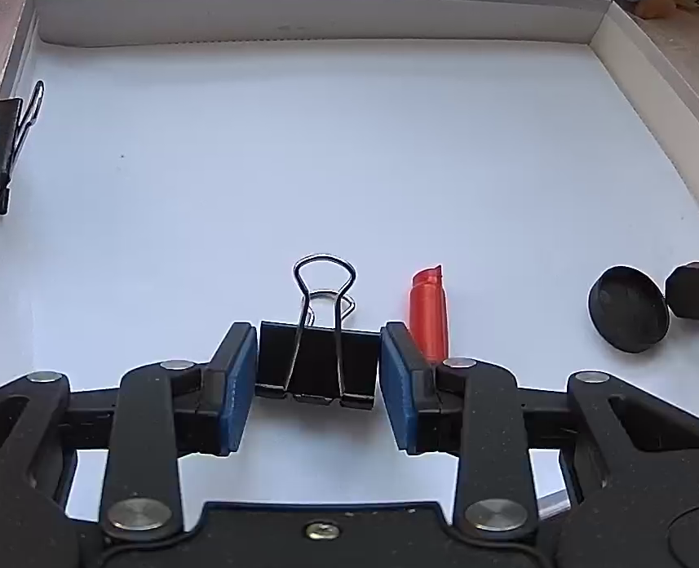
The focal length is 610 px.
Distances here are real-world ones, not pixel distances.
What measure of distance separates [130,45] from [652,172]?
25.0cm

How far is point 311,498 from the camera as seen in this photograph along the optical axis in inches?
6.33

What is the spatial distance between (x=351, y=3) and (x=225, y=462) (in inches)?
8.02

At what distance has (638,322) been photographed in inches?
8.23

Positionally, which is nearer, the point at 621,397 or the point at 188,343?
the point at 621,397

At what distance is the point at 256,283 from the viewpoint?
0.632 feet

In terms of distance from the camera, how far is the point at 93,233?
188mm

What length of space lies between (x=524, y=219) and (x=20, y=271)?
182 millimetres

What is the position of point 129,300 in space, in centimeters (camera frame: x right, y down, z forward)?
(-6.7, 0.6, 17.9)

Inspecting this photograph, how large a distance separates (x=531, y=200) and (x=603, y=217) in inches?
1.36

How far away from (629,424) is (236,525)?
0.06 m

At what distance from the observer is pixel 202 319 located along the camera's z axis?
0.18 metres

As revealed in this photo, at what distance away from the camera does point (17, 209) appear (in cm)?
18.2

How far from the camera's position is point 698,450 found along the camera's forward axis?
0.07 metres

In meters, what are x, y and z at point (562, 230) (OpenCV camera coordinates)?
(0.085, -0.019, 0.232)

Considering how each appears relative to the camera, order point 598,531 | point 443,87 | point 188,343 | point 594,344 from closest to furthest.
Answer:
point 598,531, point 188,343, point 594,344, point 443,87

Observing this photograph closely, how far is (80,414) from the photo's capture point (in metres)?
0.09

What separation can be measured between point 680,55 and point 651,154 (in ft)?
0.46

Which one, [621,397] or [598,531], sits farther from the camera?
[621,397]

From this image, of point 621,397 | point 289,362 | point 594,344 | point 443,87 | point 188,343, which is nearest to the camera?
point 621,397

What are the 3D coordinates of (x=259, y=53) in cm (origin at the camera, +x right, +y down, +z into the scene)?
(-4.0, -10.1, 25.4)

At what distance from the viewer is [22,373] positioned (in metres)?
0.15

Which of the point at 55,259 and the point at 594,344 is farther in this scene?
the point at 594,344
